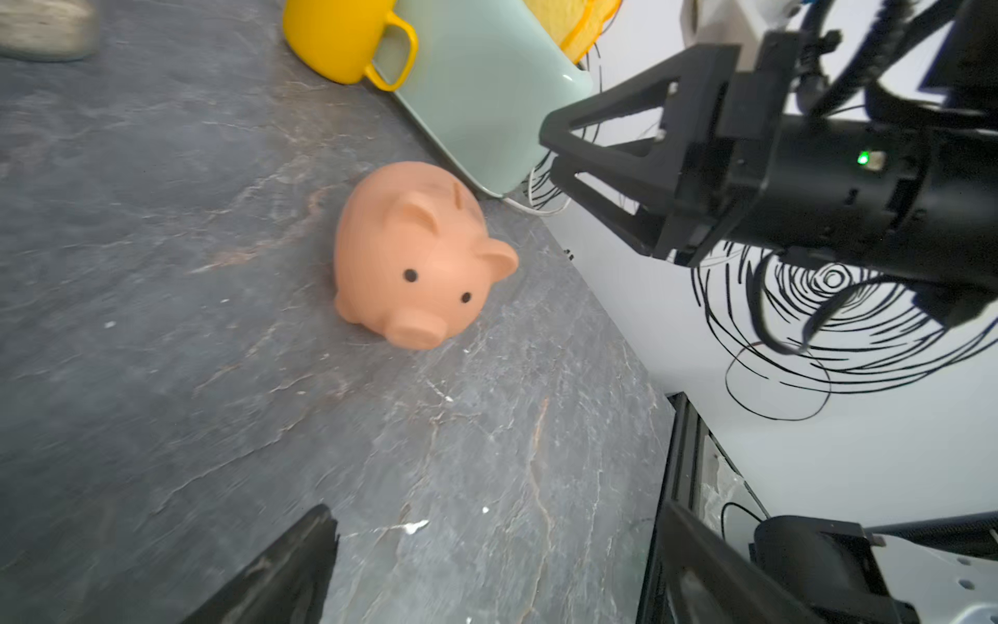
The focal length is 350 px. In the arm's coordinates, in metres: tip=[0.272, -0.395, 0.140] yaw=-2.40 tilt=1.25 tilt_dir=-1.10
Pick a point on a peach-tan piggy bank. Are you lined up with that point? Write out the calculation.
Peach-tan piggy bank: pixel (421, 263)
Going straight down, the gripper lands at: (328, 563)
Offset right in the image ≈ -0.015 m (measured in the arm's xy plane; from this camera angle, the point appears right of the landing spot)
Offset up in the image ≈ 0.121 m
Image right, in the arm's axes = (cos(yaw), sin(yaw)) = (cos(-2.40), sin(-2.40)) = (-0.737, -0.675)
Image up, in the arm's axes = (-sin(yaw), cos(yaw)) = (0.675, -0.737)
Move = offset right × image right + offset up × image up = -0.015 × (-0.737, -0.675) + 0.121 × (0.675, -0.737) = (0.093, -0.079) m
Target = tip + move = (0.272, -0.395) + (0.093, -0.079) = (0.365, -0.474) m
Length of the move = √(0.093² + (-0.079)²) = 0.122 m
Lined up (within 0.02 m)? 0.122 ≥ 0.02, so no
